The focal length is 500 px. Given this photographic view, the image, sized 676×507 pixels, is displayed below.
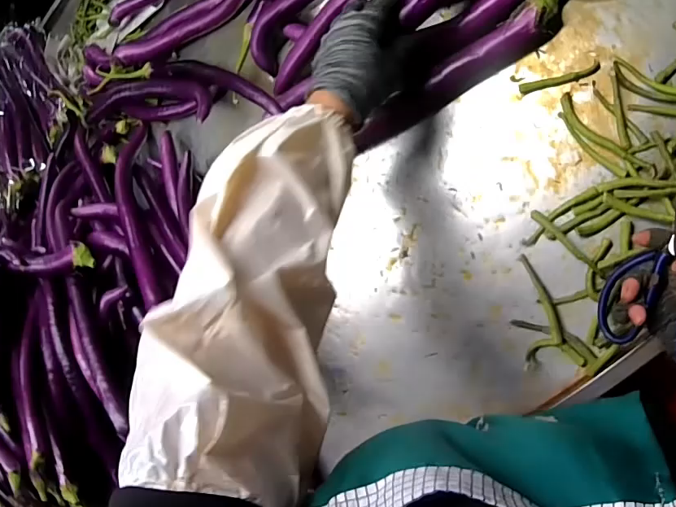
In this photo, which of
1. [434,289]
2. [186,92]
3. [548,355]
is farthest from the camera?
[186,92]

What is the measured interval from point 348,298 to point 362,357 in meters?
0.065

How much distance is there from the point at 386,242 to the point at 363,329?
3.73 inches

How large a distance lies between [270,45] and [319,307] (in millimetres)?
360

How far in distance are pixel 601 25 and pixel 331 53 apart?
26.4 cm

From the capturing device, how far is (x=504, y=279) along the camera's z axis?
1.501 ft

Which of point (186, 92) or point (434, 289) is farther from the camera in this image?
point (186, 92)

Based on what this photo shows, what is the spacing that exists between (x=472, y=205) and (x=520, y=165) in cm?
6.0

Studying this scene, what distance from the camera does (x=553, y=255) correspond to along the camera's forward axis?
43.2 cm

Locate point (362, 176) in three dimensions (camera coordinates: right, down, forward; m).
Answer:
(0.026, -0.081, 0.530)

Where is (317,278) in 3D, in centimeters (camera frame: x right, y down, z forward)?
(-1.5, 1.7, 34.5)

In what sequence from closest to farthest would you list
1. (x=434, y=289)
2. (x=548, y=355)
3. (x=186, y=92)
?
1. (x=548, y=355)
2. (x=434, y=289)
3. (x=186, y=92)

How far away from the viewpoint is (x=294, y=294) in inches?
12.80

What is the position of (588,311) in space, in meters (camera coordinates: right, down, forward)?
(0.226, 0.060, 0.418)

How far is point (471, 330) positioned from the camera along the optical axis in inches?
18.69

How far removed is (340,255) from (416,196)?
10.8cm

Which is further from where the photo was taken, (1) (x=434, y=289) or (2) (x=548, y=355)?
(1) (x=434, y=289)

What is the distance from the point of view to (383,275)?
20.47 inches

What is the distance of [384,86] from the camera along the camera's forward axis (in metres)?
0.398

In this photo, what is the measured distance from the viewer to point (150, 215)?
1.974 feet

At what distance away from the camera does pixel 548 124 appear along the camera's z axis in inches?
16.97

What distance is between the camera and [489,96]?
17.95 inches
